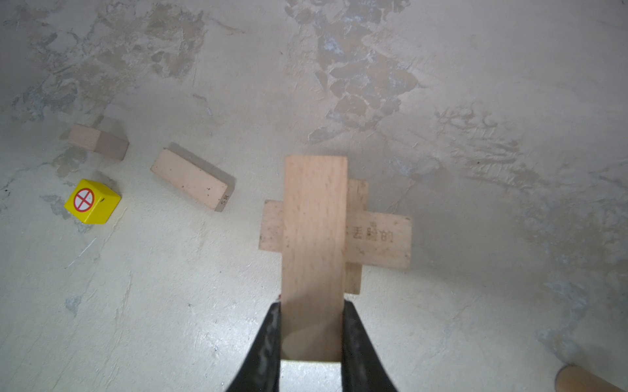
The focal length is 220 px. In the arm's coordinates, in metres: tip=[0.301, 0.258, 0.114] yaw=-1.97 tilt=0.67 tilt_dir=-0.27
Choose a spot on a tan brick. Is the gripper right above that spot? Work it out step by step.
Tan brick: pixel (314, 231)
Where the gripper would land: (308, 319)
Error right in the picture ~ 0.005 m
Error up in the picture ~ 0.035 m
Picture right, in the arm's axes = (cos(yaw), sin(yaw)) = (cos(-1.97), sin(-1.97)) = (-0.389, -0.921)
Picture up, in the arm's axes = (-sin(yaw), cos(yaw)) = (0.921, -0.389)
Move = error right * picture right + error up * picture up = 0.005 * (-0.389, -0.921) + 0.035 * (0.921, -0.389) = (0.030, -0.018) m
Goal = tip + move = (0.301, 0.258) + (0.030, -0.018) = (0.331, 0.240) m
Distance to move = sqrt(0.030**2 + (-0.018)**2) = 0.035 m
Lined up (within 0.02 m)? 0.035 >= 0.02, so no
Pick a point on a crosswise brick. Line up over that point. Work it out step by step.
Crosswise brick: pixel (378, 243)
Where the gripper would land: (308, 319)
Error right in the picture ~ 0.034 m
Error up in the picture ~ 0.031 m
Picture right, in the arm's axes = (cos(yaw), sin(yaw)) = (cos(-1.97), sin(-1.97)) = (-0.389, -0.921)
Picture up, in the arm's axes = (-sin(yaw), cos(yaw)) = (0.921, -0.389)
Move = error right * picture right + error up * picture up = 0.034 * (-0.389, -0.921) + 0.031 * (0.921, -0.389) = (0.015, -0.043) m
Goal = tip + move = (0.301, 0.258) + (0.015, -0.043) = (0.316, 0.215) m
Distance to move = sqrt(0.015**2 + (-0.043)**2) = 0.046 m
Lined up before moving (within 0.02 m)? 0.046 >= 0.02, so no
